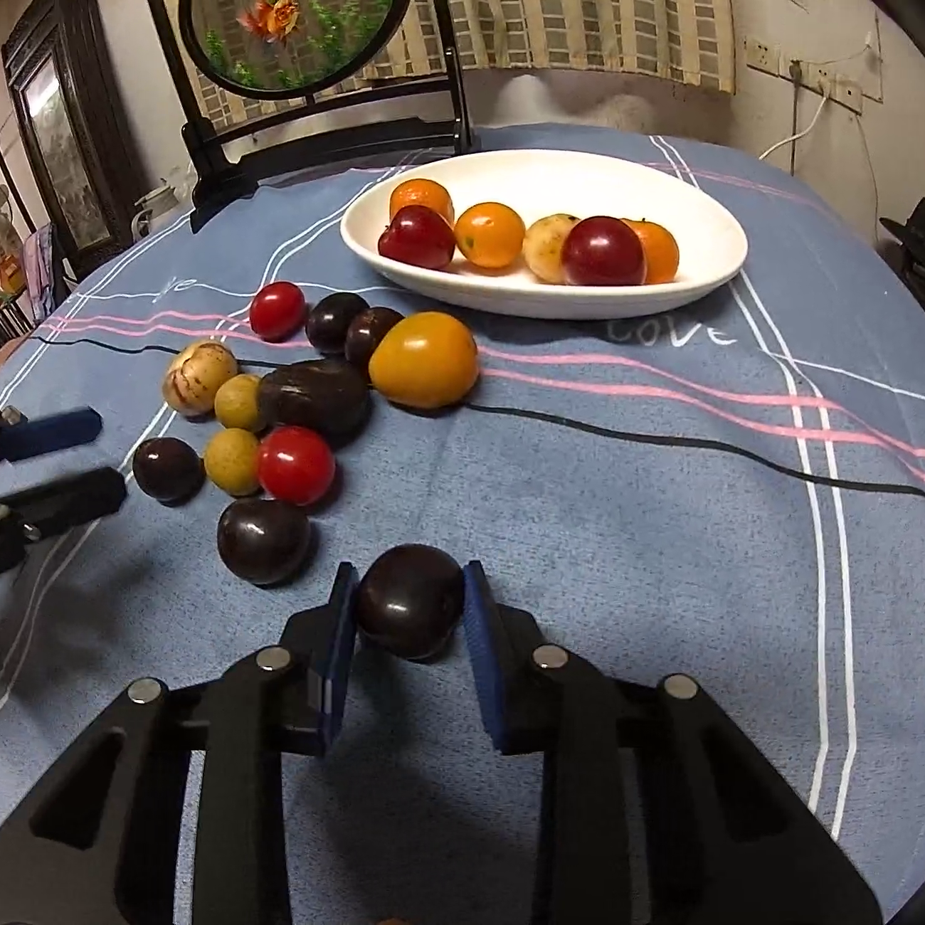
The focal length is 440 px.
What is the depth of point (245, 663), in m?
0.074
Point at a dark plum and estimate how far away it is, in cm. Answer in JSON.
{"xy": [410, 605], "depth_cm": 10.4}
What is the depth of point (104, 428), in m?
0.216
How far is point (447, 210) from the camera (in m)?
0.226
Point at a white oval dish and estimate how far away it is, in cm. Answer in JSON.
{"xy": [724, 213], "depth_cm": 19.1}
